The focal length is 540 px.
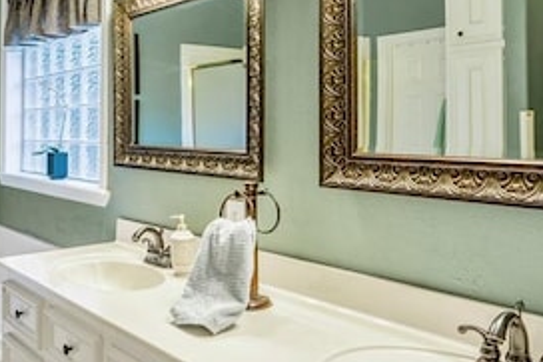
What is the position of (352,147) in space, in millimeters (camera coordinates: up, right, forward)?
(89, 189, 1409)

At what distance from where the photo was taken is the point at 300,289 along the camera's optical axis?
1533mm

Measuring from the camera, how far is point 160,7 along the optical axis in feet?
6.31

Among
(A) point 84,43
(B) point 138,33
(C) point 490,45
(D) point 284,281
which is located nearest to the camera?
(C) point 490,45

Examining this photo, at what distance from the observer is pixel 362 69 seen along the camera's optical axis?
1.38 meters

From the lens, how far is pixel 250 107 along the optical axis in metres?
1.66

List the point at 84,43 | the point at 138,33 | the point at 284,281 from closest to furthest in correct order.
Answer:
the point at 284,281 → the point at 138,33 → the point at 84,43

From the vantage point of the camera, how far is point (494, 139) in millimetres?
1199

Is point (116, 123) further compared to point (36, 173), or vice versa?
point (36, 173)

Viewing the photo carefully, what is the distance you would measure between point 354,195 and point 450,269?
283 mm

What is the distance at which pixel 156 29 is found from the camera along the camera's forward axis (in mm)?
1975

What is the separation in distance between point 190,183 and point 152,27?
0.62 m

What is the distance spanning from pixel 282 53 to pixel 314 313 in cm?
72

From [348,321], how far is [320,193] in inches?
13.5

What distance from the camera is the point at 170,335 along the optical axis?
3.88 ft

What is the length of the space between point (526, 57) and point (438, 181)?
0.99ft

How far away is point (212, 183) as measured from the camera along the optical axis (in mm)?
1823

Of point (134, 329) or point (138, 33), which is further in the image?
point (138, 33)

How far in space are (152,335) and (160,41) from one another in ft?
3.86

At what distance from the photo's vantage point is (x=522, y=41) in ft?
3.79

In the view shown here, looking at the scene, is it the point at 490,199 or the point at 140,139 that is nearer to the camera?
the point at 490,199

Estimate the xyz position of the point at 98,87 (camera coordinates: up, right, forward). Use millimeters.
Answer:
(433, -800, 2372)

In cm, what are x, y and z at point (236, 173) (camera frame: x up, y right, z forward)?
(3, -12, 172)
